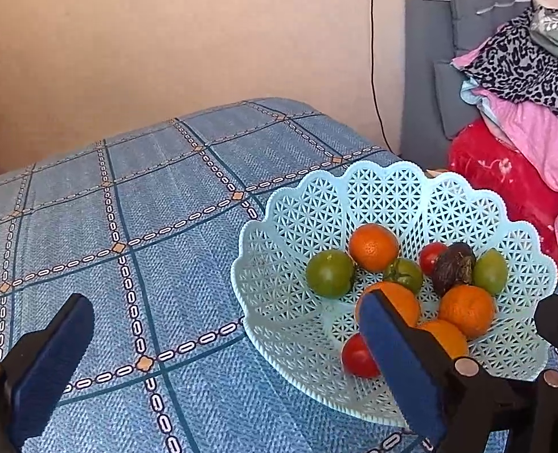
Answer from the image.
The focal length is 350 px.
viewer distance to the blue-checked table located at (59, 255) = 295 millimetres
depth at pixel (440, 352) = 82 millimetres
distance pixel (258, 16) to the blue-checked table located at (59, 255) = 1078 millimetres
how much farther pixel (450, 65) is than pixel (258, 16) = 175 millimetres
